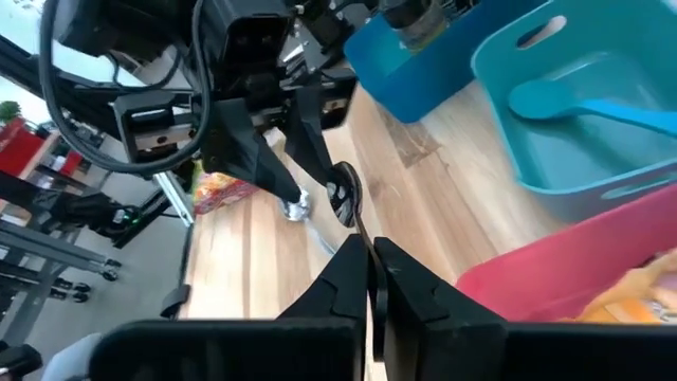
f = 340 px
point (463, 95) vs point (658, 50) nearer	point (658, 50)
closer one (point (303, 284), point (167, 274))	point (303, 284)
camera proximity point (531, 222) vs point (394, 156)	point (531, 222)
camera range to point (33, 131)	298.5 cm
